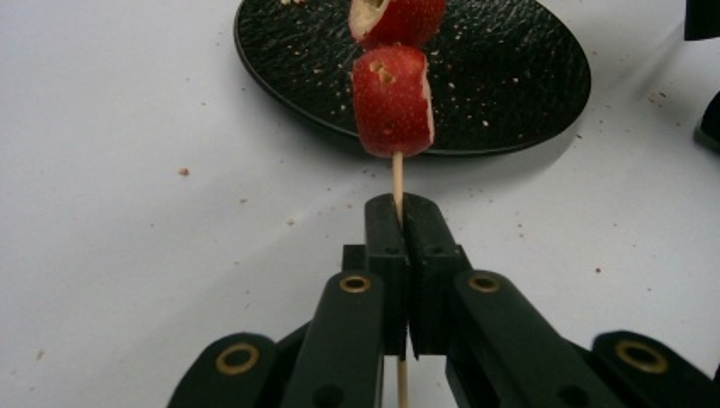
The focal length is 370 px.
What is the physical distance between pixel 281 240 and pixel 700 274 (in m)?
0.186

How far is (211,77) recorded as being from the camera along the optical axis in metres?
0.209

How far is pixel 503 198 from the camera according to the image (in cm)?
17.8

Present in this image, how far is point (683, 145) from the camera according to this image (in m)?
0.216

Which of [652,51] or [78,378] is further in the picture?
[652,51]

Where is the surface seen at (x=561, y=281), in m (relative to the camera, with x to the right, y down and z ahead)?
(0.085, 0.032, 0.155)

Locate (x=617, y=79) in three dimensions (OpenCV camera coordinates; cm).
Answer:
(17.6, -8.6, 25.1)

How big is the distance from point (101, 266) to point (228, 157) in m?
0.069

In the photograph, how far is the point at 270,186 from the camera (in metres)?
0.169

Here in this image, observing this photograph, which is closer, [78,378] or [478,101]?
[78,378]

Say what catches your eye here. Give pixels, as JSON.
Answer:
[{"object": "thin wooden skewer", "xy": [396, 174]}]

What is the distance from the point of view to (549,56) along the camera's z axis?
0.227 metres

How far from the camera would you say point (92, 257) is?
141 mm

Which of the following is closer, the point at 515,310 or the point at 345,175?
the point at 515,310

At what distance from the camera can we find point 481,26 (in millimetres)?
252

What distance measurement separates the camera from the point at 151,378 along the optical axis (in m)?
0.119

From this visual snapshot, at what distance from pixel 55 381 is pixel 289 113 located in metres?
0.146
